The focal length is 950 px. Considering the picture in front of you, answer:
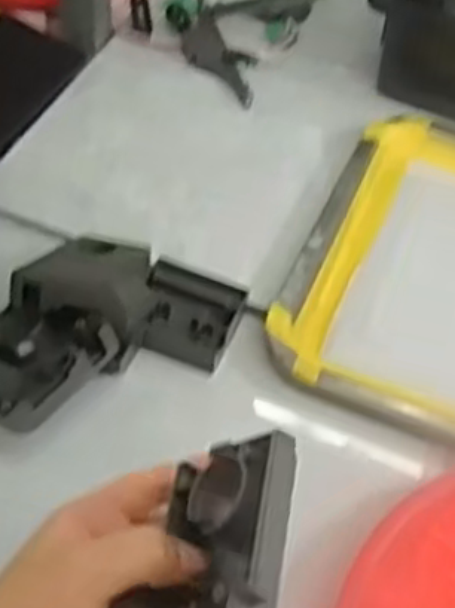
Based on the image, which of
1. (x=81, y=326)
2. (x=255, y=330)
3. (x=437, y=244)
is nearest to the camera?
(x=81, y=326)

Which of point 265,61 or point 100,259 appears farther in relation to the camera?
point 265,61

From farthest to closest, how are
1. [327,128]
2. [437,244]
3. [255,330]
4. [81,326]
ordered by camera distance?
[327,128], [437,244], [255,330], [81,326]

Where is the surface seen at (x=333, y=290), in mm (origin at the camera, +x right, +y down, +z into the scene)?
(69, -9, 611)

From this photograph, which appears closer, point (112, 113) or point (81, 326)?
point (81, 326)

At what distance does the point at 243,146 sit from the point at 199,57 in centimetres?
10.6

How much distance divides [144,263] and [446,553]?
0.806 feet

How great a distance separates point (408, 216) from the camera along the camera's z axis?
0.662 m

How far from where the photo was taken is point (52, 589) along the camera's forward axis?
34.0 centimetres

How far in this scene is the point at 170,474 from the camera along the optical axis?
1.270 feet

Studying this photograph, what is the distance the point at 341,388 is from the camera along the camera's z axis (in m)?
0.551

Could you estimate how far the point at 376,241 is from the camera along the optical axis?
0.646 m

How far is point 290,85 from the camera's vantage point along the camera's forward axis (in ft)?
2.454

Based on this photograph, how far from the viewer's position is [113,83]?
73.4 cm

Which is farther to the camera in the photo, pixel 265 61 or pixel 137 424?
pixel 265 61

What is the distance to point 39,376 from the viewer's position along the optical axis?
20.95 inches

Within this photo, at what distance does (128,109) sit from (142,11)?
0.362 ft

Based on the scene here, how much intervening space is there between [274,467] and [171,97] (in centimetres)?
44.8

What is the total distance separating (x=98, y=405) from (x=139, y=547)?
0.707 feet

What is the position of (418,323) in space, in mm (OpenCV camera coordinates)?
(122, 12, 599)

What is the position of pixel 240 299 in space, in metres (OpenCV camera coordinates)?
(0.008, -0.003, 0.583)

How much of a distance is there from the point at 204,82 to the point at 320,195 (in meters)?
0.143

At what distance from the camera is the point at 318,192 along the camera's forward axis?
681 millimetres
